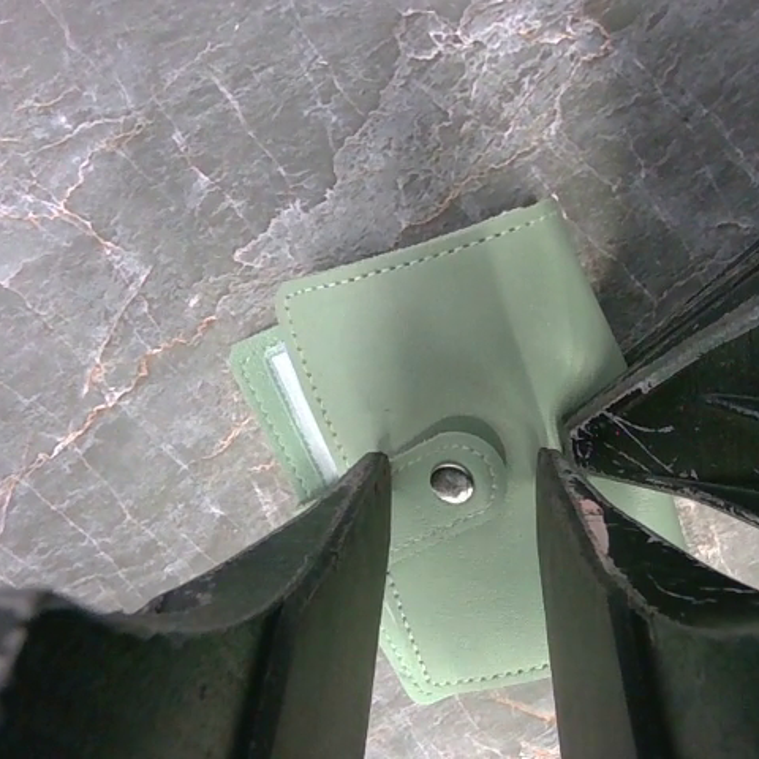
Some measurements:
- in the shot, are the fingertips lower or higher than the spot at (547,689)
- higher
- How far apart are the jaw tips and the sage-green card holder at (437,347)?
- 0.027 m
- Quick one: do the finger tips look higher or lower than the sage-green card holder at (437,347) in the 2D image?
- lower
